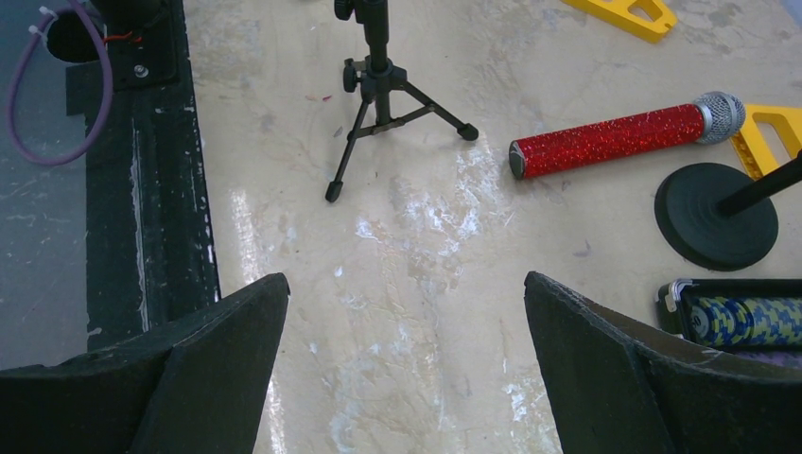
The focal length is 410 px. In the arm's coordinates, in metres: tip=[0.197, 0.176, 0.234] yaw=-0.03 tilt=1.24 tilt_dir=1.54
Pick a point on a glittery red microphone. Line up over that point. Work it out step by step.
Glittery red microphone: at (706, 122)
Spot straight below the gripper: (403, 370)
Gap right in the picture ≈ 0.289 m
Gap up in the picture ≈ 0.221 m
Picture right, in the arm's axes = (cos(yaw), sin(yaw)) = (cos(-0.03), sin(-0.03)) = (1.000, -0.030)
Picture up, in the arm's axes = (-sin(yaw), cos(yaw)) = (0.030, 1.000)
Move = gap right × picture right + gap up × picture up = 0.289 × (1.000, -0.030) + 0.221 × (0.030, 1.000) = (0.296, 0.212) m
New position = tip + move = (0.197, 0.176) + (0.296, 0.212) = (0.493, 0.388) m
Length of the move = √(0.296² + 0.212²) = 0.364 m
Lined up to begin with (within 0.02 m)? 0.364 ≥ 0.02, so no
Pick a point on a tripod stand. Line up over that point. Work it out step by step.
Tripod stand: at (372, 75)
Spot straight below the gripper: (403, 370)
Gap right in the picture ≈ -0.028 m
Gap up in the picture ≈ 0.221 m
Picture right, in the arm's axes = (cos(yaw), sin(yaw)) = (cos(-0.03), sin(-0.03)) = (1.000, -0.030)
Picture up, in the arm's axes = (-sin(yaw), cos(yaw)) = (0.030, 1.000)
Move = gap right × picture right + gap up × picture up = -0.028 × (1.000, -0.030) + 0.221 × (0.030, 1.000) = (-0.021, 0.222) m
New position = tip + move = (0.197, 0.176) + (-0.021, 0.222) = (0.176, 0.398) m
Length of the move = √((-0.021)² + 0.222²) = 0.223 m
Lined up to begin with (within 0.02 m)? 0.223 ≥ 0.02, so no
